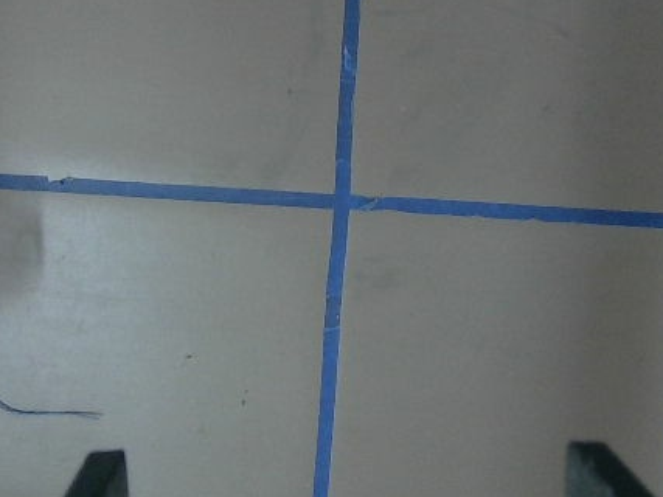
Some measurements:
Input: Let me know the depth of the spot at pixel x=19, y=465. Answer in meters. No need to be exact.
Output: The depth is 0.49 m.
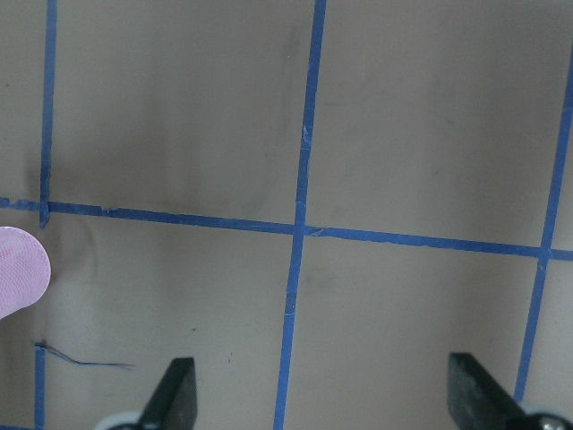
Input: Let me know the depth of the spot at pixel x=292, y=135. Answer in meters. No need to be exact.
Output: The depth is 0.39 m.
